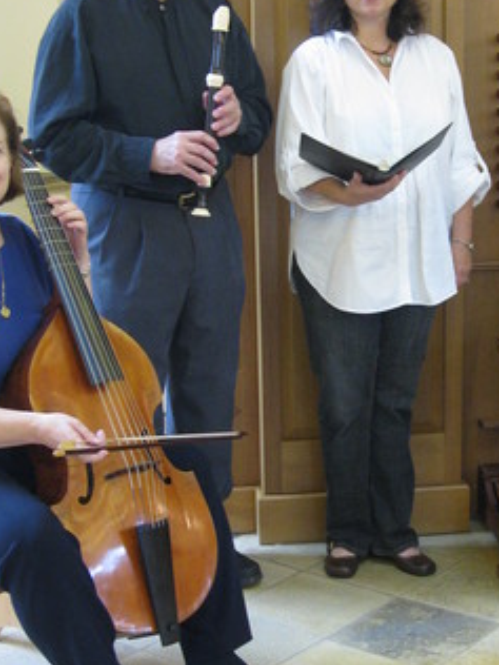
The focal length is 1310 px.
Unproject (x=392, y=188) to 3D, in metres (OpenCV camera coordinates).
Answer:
(0.35, -0.35, 3.15)

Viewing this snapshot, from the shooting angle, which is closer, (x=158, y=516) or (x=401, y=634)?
(x=158, y=516)

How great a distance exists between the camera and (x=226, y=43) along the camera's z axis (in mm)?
3132

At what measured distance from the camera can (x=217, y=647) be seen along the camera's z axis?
2590mm

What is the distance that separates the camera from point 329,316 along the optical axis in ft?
10.7

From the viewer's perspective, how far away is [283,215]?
351 cm

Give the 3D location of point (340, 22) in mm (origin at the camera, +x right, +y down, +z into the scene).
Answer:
(227, -780, 3254)

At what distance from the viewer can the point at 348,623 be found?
307 cm

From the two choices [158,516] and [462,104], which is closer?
[158,516]

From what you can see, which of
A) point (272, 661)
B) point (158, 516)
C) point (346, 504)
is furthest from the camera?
point (346, 504)

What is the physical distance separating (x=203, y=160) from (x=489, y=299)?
1173 mm

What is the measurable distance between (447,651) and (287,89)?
140 cm

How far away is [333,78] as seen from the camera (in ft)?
10.5

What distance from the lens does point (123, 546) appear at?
7.78 ft

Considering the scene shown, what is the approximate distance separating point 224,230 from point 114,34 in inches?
20.4

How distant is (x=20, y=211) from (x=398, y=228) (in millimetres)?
3273

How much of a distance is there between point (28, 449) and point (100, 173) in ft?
2.33

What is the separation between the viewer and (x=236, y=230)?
319cm

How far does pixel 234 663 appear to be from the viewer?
2616 millimetres

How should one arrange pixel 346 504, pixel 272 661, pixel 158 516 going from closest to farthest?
pixel 158 516, pixel 272 661, pixel 346 504

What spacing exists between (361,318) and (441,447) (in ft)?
1.95

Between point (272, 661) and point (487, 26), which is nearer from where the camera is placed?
point (272, 661)

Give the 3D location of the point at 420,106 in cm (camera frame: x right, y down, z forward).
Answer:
(43, -57, 323)
